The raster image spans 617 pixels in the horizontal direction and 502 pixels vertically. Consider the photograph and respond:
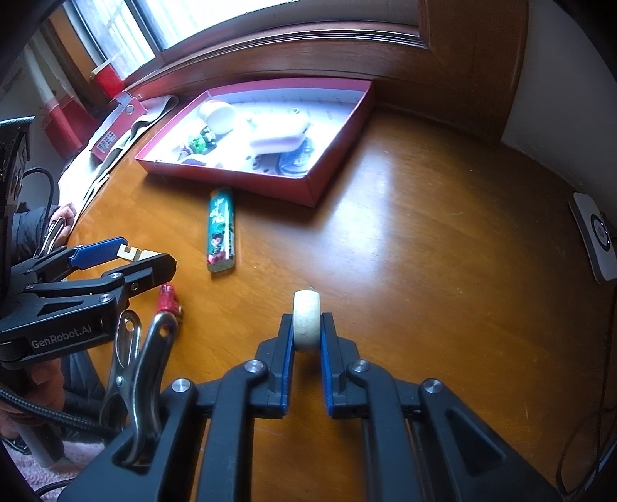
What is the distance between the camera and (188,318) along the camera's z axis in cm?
15.9

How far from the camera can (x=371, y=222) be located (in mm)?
163

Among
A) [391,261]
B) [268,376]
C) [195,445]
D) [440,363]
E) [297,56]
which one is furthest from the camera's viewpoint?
[297,56]

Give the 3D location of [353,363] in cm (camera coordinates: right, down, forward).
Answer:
(1.6, 3.8, 8.0)

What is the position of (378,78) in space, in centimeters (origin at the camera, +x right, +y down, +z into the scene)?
(7.4, -19.4, 19.1)

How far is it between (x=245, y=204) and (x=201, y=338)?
115 millimetres

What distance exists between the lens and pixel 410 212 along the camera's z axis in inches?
6.30

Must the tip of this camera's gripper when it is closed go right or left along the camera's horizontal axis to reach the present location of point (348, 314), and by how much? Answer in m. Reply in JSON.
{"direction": "right", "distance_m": 0.023}

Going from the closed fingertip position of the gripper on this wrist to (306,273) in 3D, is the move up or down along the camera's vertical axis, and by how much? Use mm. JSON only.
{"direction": "up", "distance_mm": 27}

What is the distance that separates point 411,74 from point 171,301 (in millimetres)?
297

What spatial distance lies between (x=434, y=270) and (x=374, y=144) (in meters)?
0.131

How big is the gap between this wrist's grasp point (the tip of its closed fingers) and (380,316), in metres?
0.042

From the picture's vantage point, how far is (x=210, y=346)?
0.482ft

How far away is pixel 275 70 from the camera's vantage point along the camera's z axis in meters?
0.246

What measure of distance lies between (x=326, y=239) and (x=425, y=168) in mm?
109

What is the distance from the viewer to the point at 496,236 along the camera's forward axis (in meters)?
0.138

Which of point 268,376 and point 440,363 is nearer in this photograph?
point 268,376

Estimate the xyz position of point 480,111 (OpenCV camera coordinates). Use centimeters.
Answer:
(16.8, -14.5, 15.3)

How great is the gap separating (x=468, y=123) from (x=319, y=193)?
7.10 inches

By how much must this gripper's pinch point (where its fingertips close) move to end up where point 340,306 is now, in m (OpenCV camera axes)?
(0.018, -0.008, 0.013)

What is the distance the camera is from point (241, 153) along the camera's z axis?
226 millimetres

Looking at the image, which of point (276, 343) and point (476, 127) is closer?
point (276, 343)

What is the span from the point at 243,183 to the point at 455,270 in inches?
6.81

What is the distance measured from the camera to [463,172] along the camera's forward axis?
0.546 ft

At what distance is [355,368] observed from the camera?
0.078 meters

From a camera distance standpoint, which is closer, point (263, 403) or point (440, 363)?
point (263, 403)

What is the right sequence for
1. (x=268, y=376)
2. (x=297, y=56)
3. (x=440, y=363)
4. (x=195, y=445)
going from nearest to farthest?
(x=195, y=445), (x=268, y=376), (x=440, y=363), (x=297, y=56)
